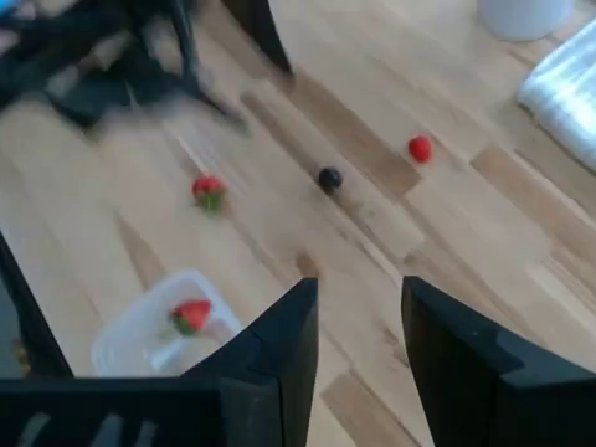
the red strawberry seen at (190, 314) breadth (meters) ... 0.036
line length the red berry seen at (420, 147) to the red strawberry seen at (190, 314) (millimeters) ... 284
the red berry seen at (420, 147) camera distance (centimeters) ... 42.2
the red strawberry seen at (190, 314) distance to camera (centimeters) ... 38.5
